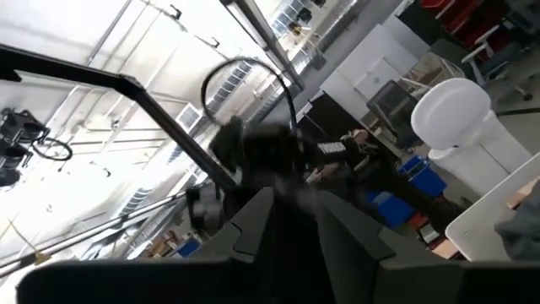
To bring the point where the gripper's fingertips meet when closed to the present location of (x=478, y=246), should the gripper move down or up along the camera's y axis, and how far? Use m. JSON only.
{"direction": "down", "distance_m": 0.142}

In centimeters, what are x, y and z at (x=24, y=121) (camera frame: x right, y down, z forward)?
(-195.8, -25.8, 213.8)

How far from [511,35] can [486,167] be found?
106.08 inches

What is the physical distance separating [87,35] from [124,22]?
0.342 m

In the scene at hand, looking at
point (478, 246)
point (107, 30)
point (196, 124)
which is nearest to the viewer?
point (478, 246)

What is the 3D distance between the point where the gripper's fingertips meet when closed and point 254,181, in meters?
0.174

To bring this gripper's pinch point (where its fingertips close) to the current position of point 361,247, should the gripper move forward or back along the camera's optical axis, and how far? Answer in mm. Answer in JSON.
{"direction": "back", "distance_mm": 43}

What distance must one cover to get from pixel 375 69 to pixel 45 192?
16.022 feet

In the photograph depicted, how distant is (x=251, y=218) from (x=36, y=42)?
8.967 ft

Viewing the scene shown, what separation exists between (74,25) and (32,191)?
193.3 cm

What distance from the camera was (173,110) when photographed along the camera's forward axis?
3893 millimetres

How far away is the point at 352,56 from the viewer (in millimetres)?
4630

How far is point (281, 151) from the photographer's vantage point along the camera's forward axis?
1.002 feet

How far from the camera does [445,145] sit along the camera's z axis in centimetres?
165.4

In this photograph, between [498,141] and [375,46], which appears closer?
[498,141]

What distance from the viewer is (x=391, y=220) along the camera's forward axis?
6.599 ft

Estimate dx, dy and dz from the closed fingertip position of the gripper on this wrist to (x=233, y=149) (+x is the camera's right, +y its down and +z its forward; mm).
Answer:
(-58, -24, 233)

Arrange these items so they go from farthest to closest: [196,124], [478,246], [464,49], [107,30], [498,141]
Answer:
[196,124] → [464,49] → [107,30] → [498,141] → [478,246]

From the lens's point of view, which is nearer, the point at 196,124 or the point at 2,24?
the point at 2,24

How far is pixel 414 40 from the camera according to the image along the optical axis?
4.313 metres

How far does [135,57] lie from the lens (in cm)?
279.2

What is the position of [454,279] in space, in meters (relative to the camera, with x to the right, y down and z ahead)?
(0.026, 0.018, 0.038)

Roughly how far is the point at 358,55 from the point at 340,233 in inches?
198.24

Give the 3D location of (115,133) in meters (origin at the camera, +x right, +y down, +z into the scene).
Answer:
(-1.948, -0.260, 3.384)

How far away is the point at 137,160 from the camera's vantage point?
4069 mm

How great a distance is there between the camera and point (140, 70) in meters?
2.950
